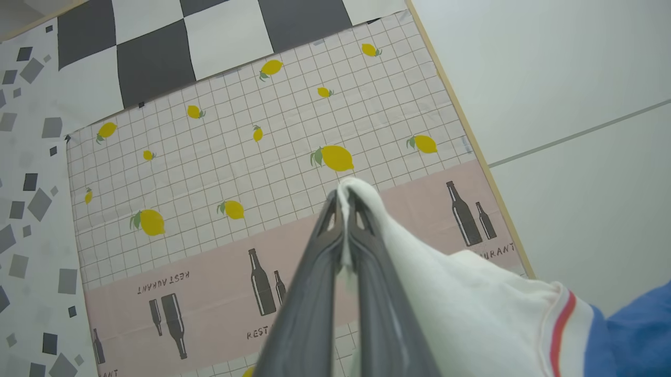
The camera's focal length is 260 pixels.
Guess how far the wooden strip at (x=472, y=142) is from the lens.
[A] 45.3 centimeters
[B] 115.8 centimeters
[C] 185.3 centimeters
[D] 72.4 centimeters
D
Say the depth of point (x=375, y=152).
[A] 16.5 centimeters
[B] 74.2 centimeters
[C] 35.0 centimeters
B
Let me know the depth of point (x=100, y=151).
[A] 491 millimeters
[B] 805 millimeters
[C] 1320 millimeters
B
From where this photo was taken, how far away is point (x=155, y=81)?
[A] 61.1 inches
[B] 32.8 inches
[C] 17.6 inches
B
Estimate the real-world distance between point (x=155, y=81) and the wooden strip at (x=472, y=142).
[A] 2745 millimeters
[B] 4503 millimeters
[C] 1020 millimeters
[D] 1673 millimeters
C
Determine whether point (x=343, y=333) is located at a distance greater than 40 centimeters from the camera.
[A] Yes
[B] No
A
